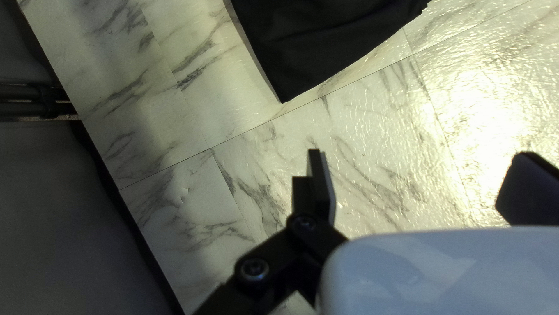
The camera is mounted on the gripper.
Q1. what is the distance from camera to the spot at column 500, row 152 minus the distance to the spot at column 252, row 273
A1. About 34.0 cm.

Q2. what is the distance from camera to the spot at column 343, row 177 minus the distance to the spot at column 30, row 296
A2. About 12.0 cm.

Q3. How far off is the shirt located at column 315, row 41 from whoever took this picture?
A3. About 40.0 cm.

Q4. Distance of the spot at column 248, row 138 from the lens?
A4. About 45.4 cm.

Q5. Does the spot at column 43, row 167 fall at a range of less than 80 cm from the camera? Reply YES or NO.
A5. YES.

Q6. I need the actual distance from the spot at column 248, row 138 to the shirt located at column 315, row 41, not the on-screen one.
A6. About 15.7 cm.

Q7. Guess how far the spot at column 224, row 103 is from the lens.
A7. About 44.8 cm.

